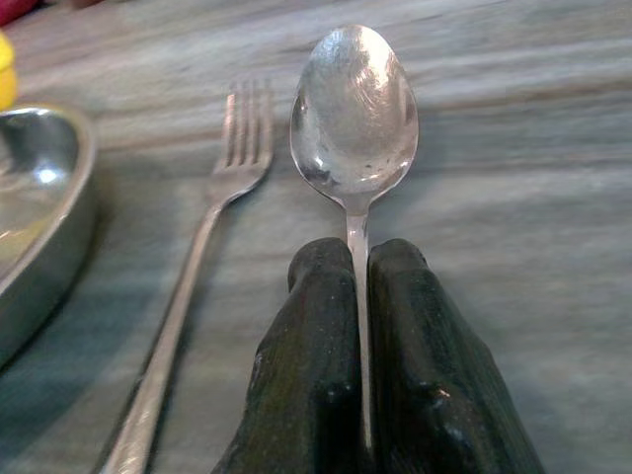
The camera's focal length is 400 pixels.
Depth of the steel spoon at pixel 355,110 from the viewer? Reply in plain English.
The z-distance from the camera to the steel spoon at pixel 355,110 is 125 mm.
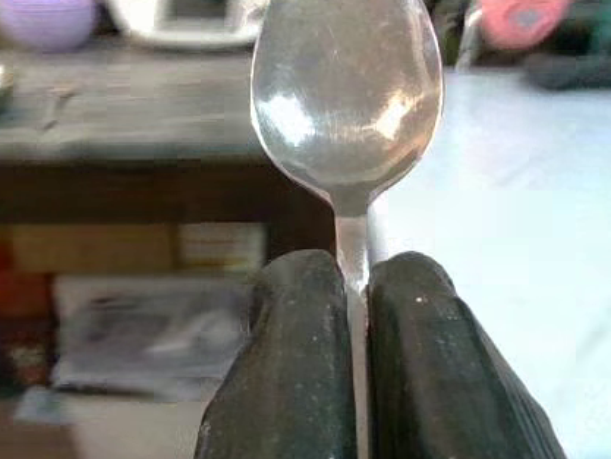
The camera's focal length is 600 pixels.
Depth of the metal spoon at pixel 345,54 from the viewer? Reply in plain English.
The z-distance from the camera to the metal spoon at pixel 345,54 is 124 mm.
